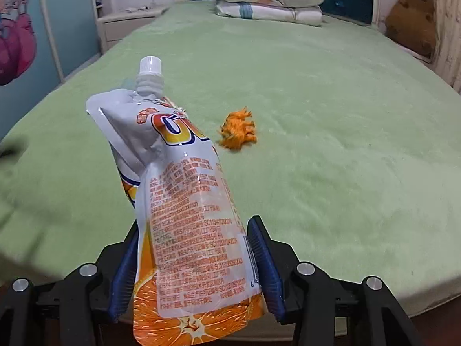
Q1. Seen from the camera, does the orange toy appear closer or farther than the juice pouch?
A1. farther

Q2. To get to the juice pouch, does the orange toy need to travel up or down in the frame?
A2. down

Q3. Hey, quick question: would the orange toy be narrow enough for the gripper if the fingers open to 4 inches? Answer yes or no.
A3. yes

